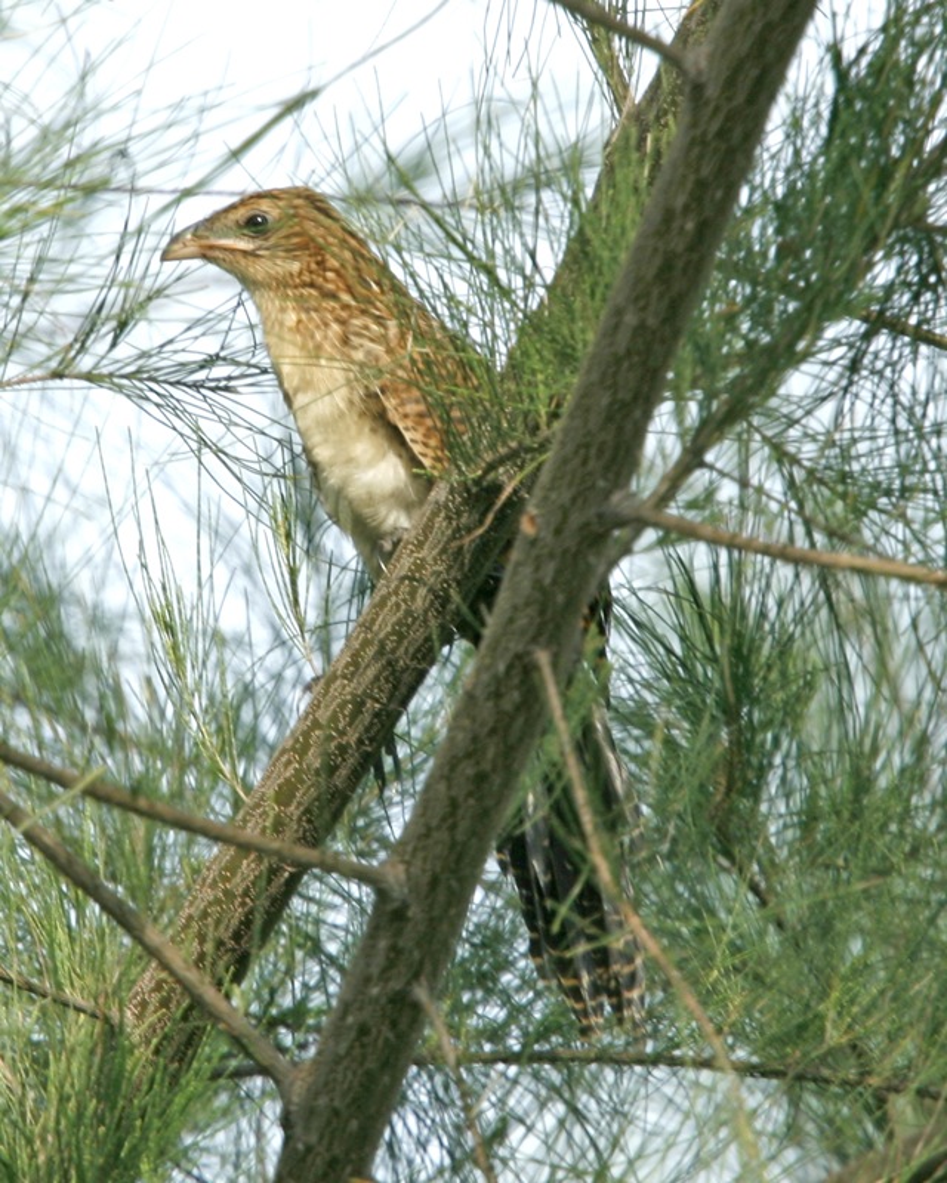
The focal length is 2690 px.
From this vantage point, how far off is the bird? Tell me briefly.
Answer:
Somewhere near 98.5 cm.
